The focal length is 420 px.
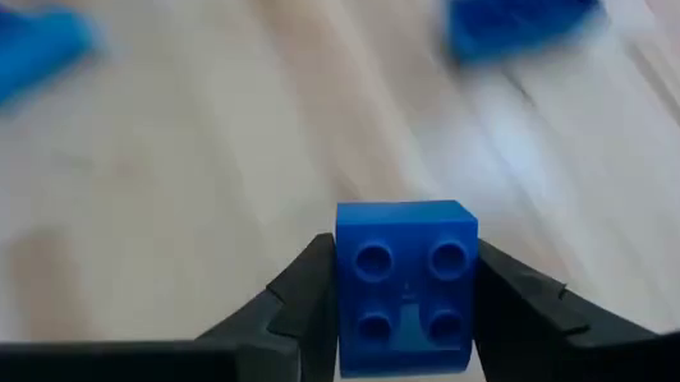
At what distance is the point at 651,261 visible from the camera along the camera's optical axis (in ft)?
0.56

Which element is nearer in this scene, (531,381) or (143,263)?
(531,381)

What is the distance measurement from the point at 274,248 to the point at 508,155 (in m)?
0.12

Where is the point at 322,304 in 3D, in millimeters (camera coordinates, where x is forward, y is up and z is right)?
(80, -22, -3)

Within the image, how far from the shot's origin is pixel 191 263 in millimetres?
207

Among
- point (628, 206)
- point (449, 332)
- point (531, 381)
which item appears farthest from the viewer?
point (628, 206)

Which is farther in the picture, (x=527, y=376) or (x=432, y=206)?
(x=432, y=206)

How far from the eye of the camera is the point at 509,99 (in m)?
0.19

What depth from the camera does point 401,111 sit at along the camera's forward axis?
0.20 metres

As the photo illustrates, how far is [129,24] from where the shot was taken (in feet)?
0.77

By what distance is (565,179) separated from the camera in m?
0.18

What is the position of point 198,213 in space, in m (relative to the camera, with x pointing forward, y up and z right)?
(0.210, -0.011, -0.070)

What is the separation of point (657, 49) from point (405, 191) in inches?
5.28

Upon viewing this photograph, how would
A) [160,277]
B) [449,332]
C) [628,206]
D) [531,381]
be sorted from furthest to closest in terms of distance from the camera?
[160,277], [628,206], [449,332], [531,381]

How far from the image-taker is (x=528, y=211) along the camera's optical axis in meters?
0.18

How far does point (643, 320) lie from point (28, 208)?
302 millimetres

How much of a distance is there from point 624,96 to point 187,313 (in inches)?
9.00

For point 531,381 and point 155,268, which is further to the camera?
point 155,268

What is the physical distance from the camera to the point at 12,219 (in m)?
0.23

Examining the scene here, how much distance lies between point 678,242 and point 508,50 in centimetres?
11.1

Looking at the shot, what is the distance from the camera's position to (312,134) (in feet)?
0.67

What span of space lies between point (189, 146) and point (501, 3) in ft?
0.54

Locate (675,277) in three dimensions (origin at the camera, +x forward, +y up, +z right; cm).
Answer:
(16.7, -3.7, 14.2)
